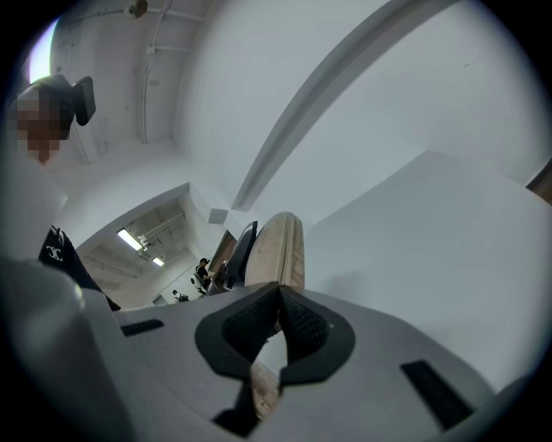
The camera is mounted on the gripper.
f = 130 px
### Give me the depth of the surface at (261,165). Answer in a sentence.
The camera is 115.1 centimeters from the surface at (261,165).

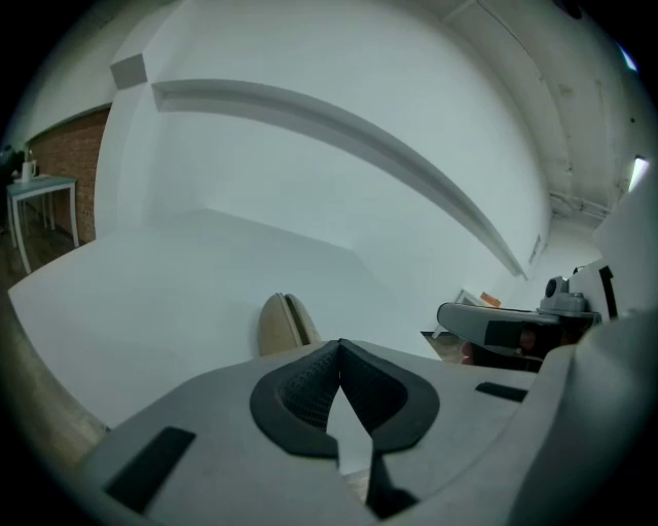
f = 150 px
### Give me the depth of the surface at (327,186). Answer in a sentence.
The camera is 90.9 centimeters from the surface at (327,186).

